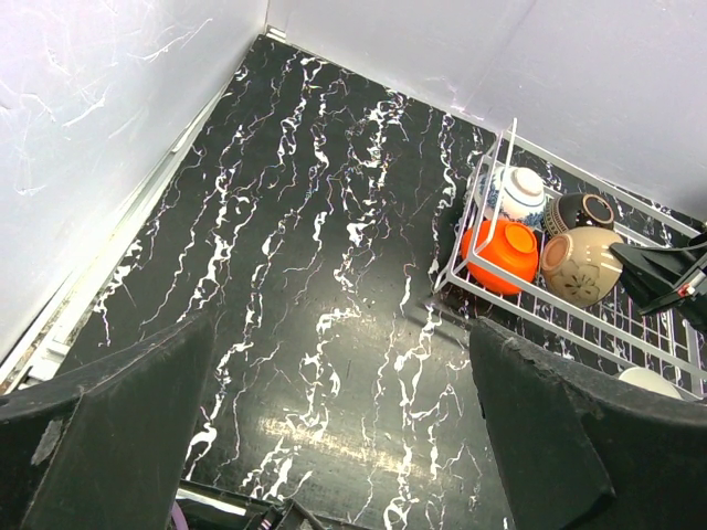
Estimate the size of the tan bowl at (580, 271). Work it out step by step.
Actual span ≈ 10.1 cm
Opposite edges: (579, 306), (582, 228)
Span in pixels = √((582 − 579)² + (306 − 228)²) = 78 px
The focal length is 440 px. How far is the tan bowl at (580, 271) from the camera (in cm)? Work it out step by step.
Distance = focal length × actual span ÷ span in pixels = 440 × 10.1 ÷ 78 = 57.0 cm
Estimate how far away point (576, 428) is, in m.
0.08
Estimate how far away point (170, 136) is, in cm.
59.7
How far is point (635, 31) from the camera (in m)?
0.66
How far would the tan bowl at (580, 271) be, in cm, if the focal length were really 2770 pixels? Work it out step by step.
Distance = focal length × actual span ÷ span in pixels = 2770 × 10.1 ÷ 78 = 358.7 cm
